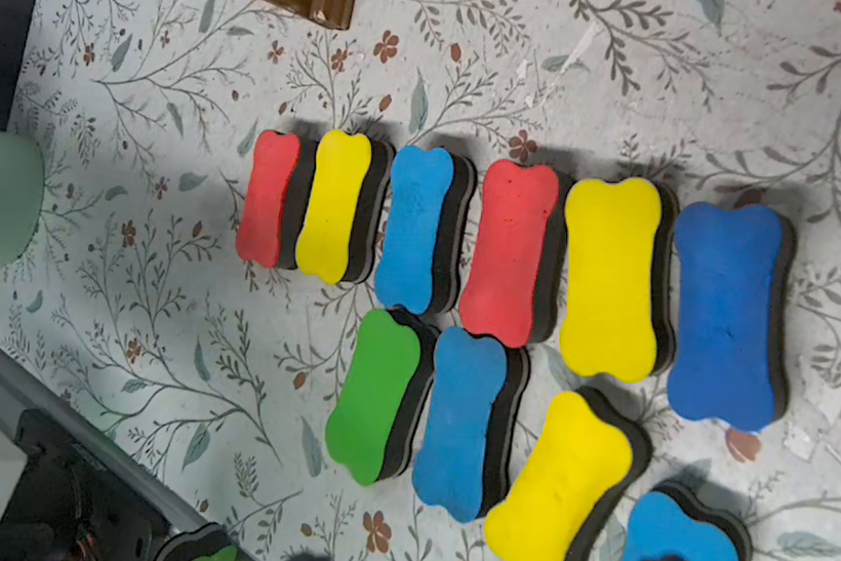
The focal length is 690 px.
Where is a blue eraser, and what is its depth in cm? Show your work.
Pixel: (736, 245)
Endpoints: (679, 314), (781, 319)
Span in the image = √((781 - 679)² + (319 - 314)²) = 102 px
Actual span ≈ 3.3 cm
Depth = focal length × actual span / span in the image = 690 × 3.3 / 102 = 22.3 cm
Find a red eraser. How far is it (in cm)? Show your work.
Pixel: (517, 253)
Endpoints: (474, 246), (560, 264)
Span in the image = √((560 - 474)² + (264 - 246)²) = 88 px
Actual span ≈ 3.8 cm
Depth = focal length × actual span / span in the image = 690 × 3.8 / 88 = 29.8 cm
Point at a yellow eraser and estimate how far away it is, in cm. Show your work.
Pixel: (593, 450)
Endpoints: (522, 469), (606, 519)
Span in the image = √((606 - 522)² + (519 - 469)²) = 98 px
Actual span ≈ 3.6 cm
Depth = focal length × actual span / span in the image = 690 × 3.6 / 98 = 25.3 cm
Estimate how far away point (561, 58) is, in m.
0.313
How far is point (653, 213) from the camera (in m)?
0.258
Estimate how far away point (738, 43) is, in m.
0.268
